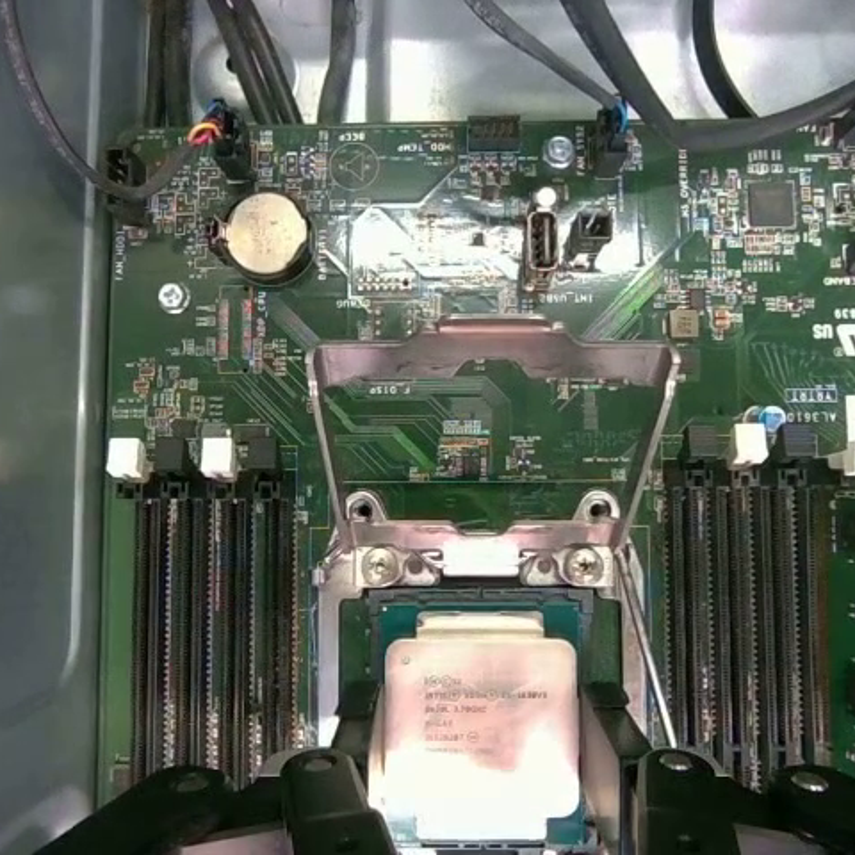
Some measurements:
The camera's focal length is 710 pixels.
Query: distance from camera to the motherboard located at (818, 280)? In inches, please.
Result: around 6.7 in
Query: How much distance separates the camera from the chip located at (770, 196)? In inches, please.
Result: around 6.8 in
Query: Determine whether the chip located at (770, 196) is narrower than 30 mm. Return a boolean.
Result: true
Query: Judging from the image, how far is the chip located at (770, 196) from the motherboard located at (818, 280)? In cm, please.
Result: around 2.4 cm
